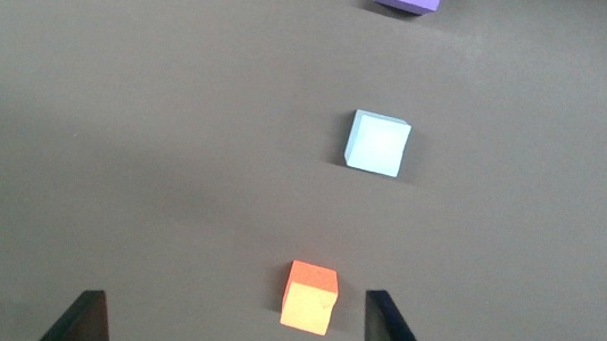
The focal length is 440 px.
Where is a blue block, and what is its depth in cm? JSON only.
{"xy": [379, 136], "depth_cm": 49.6}
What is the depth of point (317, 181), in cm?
58.1
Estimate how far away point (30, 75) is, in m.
0.601
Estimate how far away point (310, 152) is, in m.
0.574
